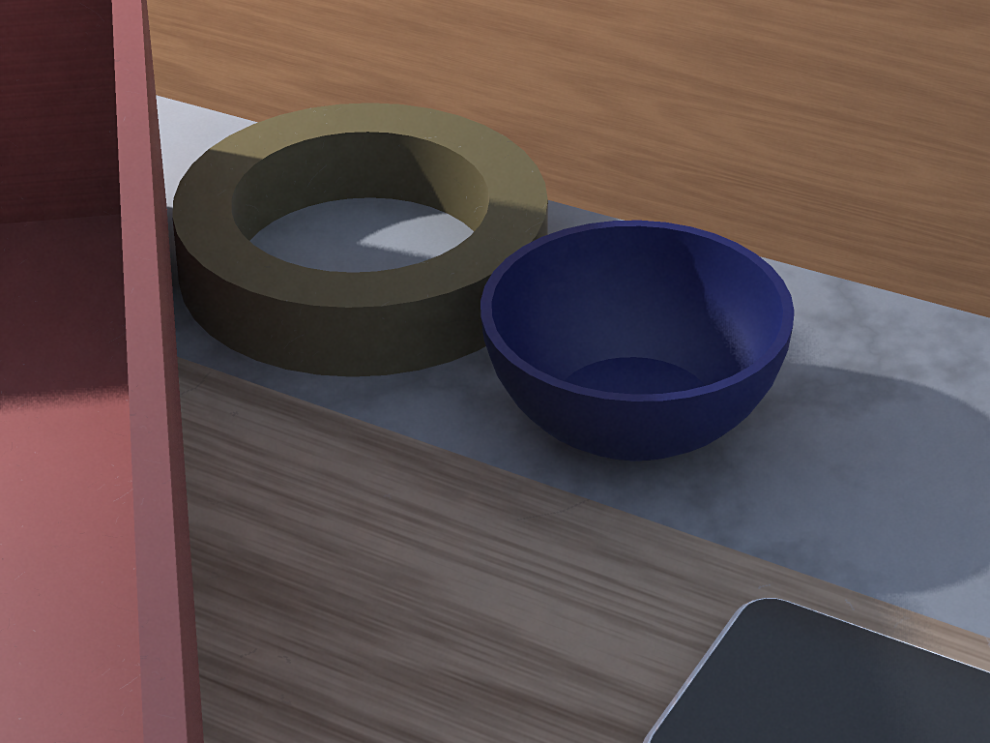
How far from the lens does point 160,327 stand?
1.789 feet

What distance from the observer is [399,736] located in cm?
61.6

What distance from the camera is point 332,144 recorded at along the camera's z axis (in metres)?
0.79

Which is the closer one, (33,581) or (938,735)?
(938,735)

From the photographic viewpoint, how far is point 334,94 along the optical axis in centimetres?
109.6

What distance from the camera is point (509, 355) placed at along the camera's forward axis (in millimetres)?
677

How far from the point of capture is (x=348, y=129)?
2.603ft

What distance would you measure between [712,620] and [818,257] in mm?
399

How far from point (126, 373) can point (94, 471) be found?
0.04m

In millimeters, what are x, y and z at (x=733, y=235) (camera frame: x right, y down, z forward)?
(96, -55, 1039)

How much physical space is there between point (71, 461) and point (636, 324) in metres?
0.16

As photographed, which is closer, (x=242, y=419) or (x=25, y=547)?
(x=25, y=547)

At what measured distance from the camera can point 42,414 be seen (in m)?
0.71

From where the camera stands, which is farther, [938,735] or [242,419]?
[242,419]

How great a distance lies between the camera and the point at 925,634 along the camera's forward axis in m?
0.64

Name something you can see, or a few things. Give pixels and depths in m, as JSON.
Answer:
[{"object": "bowl", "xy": [636, 335], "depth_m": 0.733}]

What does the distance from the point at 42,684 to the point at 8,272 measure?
180 mm

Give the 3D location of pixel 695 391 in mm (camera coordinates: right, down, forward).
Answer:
(51, 5, 664)
